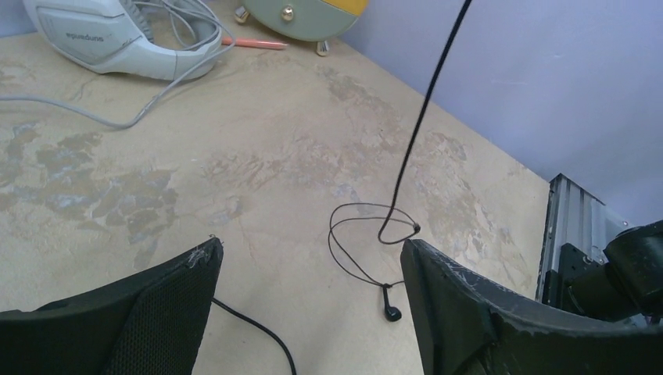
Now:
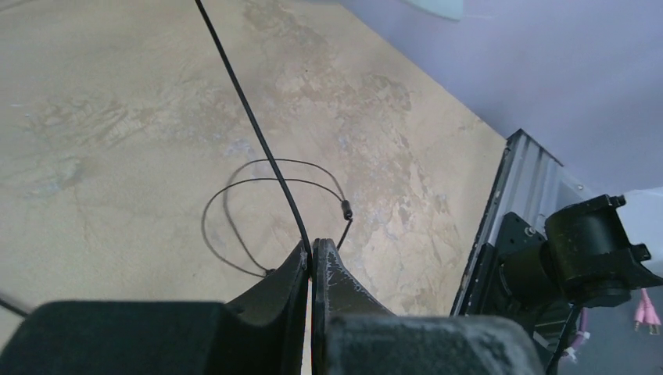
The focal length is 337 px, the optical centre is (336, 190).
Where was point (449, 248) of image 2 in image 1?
[519, 273]
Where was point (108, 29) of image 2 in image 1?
[241, 104]
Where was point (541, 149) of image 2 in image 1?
[582, 190]
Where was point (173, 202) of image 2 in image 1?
[306, 230]
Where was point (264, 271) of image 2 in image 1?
[379, 285]
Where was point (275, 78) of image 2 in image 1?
[360, 136]
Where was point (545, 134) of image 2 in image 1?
[586, 177]
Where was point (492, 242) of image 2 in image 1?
[556, 269]
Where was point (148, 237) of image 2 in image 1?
[293, 257]
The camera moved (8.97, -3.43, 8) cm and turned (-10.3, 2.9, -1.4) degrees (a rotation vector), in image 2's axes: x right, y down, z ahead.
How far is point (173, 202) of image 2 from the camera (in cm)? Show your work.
Same point in image 1: (306, 230)
Lens distortion: small
Corrected for the turn = (306, 230) rotated by (10.3, -2.9, 1.4) degrees = (289, 168)
Disparity in x = 289 - 173 = 116 px
Pixels from centre = 289 - 336 = -47 px
Depth = (focal length * move right - pixels from centre * move ahead) / disparity = (337 * 8.97 - (-47) * 8) / 116 = (3022.89 - (-376)) / 116 = 3398.89 / 116 = 29.3 cm
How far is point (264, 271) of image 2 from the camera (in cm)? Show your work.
Same point in image 1: (379, 285)
Lens distortion: small
Corrected for the turn = (379, 285) rotated by (10.3, -2.9, 1.4) degrees = (359, 223)
Disparity in x = 359 - 264 = 95 px
Pixels from centre = 359 - 336 = 23 px
Depth = (focal length * move right - pixels from centre * move ahead) / disparity = (337 * 8.97 - 23 * 8) / 95 = (3022.89 - 184) / 95 = 2838.89 / 95 = 29.9 cm
